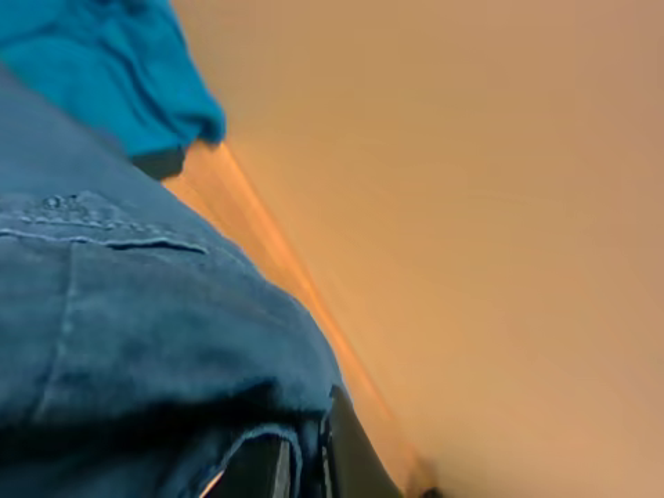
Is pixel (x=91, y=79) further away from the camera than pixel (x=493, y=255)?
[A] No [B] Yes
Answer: A
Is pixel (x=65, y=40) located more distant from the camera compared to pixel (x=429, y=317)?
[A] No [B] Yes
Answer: A
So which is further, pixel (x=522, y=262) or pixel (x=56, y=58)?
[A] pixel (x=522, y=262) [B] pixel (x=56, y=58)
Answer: A
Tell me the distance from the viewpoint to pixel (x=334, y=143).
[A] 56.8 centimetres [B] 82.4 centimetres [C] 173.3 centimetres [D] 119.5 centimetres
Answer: A
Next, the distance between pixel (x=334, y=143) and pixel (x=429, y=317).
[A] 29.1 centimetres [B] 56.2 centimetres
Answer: A
